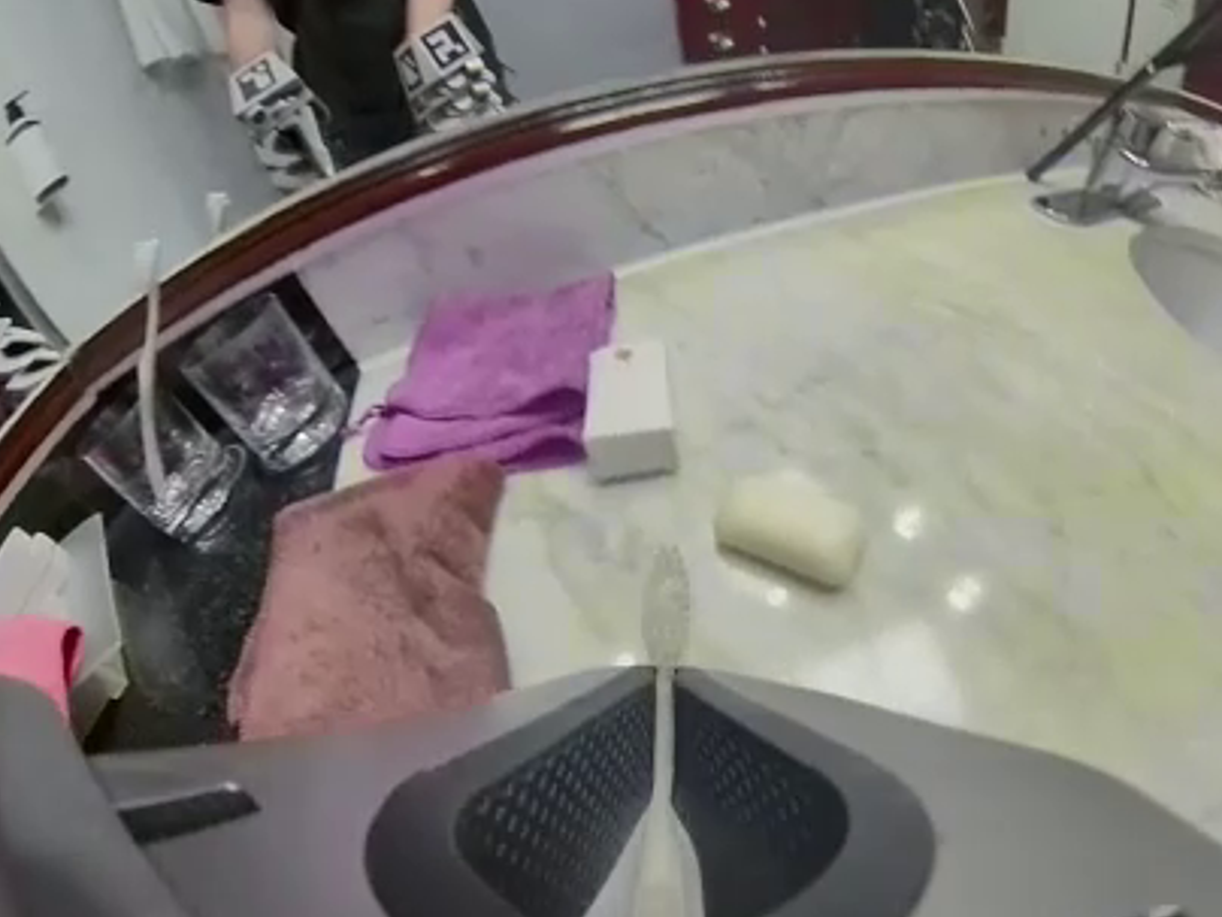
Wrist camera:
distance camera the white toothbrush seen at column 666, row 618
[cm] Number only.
11.7
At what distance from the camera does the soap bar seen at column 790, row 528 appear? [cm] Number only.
16.3
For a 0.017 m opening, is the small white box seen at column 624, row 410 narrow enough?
no
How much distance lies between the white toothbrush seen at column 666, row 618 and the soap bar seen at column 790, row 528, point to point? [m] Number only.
0.066
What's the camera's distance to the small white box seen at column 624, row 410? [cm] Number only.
20.1
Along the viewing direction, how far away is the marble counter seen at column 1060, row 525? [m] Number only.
0.157
